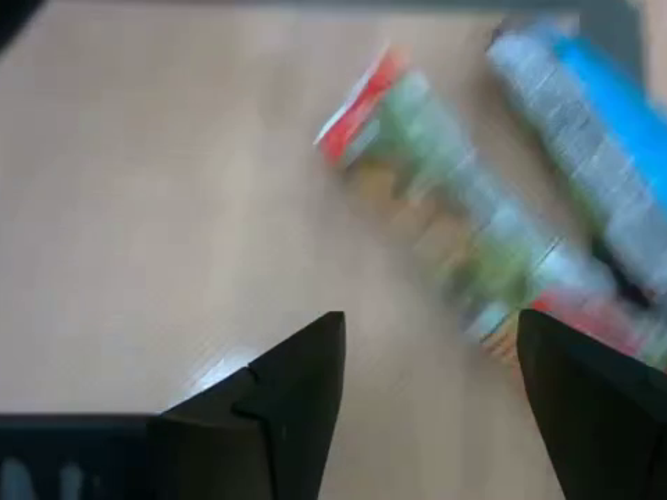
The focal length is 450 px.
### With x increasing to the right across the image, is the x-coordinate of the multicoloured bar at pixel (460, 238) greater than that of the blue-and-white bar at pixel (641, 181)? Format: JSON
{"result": "no"}

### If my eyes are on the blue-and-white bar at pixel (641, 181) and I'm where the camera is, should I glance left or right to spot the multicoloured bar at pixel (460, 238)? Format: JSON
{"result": "left"}

